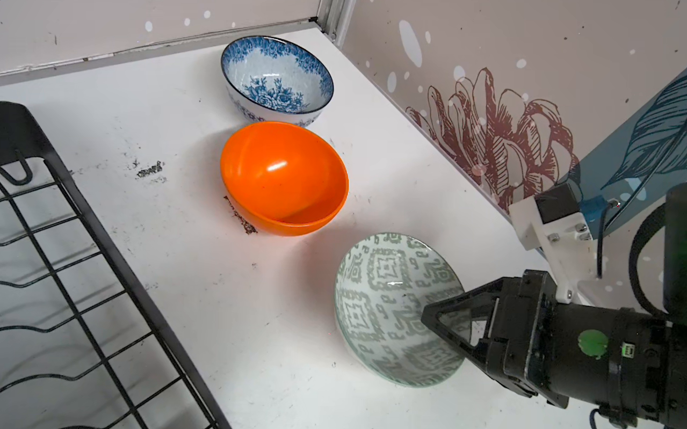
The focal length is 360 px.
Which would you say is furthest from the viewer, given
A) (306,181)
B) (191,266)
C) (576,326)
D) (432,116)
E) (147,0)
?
(432,116)

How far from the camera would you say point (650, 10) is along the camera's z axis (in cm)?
37.3

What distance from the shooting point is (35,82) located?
357 millimetres

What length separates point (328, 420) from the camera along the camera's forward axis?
26.6 centimetres

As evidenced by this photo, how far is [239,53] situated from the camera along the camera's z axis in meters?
0.409

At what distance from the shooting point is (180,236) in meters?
0.314

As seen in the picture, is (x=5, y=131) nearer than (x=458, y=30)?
Yes

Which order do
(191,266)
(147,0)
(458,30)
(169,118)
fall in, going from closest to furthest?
(191,266)
(169,118)
(147,0)
(458,30)

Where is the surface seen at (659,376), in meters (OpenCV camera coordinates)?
(0.164, 0.080, 0.187)

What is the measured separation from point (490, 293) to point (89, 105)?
403 mm

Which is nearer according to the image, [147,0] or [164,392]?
[164,392]

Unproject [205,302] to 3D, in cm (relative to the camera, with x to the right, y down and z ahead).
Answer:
(-11.3, 6.8, 28.7)

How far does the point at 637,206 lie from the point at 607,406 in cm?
31.9

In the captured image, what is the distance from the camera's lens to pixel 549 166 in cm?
49.1

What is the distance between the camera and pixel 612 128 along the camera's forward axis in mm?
427

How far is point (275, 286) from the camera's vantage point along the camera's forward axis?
0.317 metres

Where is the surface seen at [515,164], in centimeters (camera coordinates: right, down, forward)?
(23.9, -6.3, 52.1)

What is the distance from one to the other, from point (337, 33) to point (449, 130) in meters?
0.254

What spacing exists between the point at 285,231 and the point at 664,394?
252mm

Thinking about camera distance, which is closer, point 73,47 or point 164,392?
point 164,392

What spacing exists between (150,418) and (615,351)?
28.9 centimetres

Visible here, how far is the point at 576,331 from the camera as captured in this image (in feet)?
0.718

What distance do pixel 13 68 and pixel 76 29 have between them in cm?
7.3
